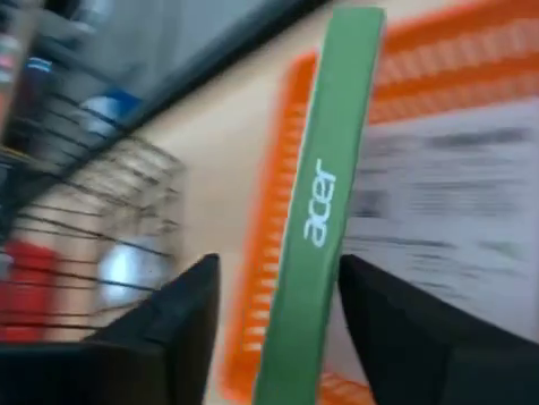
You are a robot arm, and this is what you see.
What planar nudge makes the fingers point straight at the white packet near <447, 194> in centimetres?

It needs 7.2 centimeters right and 0.8 centimeters up.

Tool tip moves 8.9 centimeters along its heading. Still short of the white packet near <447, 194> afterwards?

No.

